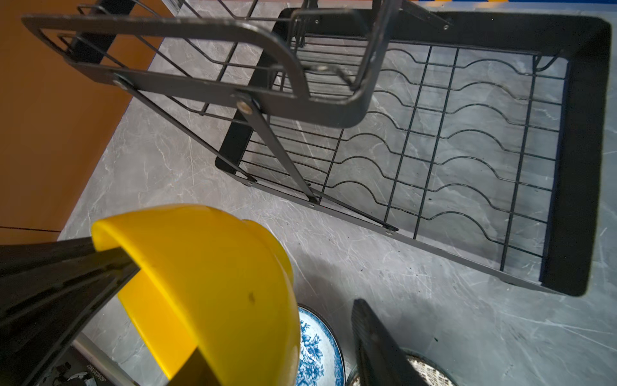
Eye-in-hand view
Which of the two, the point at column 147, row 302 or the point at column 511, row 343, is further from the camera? The point at column 511, row 343.
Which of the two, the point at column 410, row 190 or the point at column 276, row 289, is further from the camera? The point at column 410, row 190.
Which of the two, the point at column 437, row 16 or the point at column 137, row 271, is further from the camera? The point at column 437, row 16.
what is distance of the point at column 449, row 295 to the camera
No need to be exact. 10 inches.
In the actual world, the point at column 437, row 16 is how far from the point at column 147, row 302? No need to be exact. 16 inches.
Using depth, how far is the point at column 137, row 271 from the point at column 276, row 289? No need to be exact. 3 inches.
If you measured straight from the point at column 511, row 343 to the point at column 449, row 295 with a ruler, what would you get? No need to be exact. 3 inches.
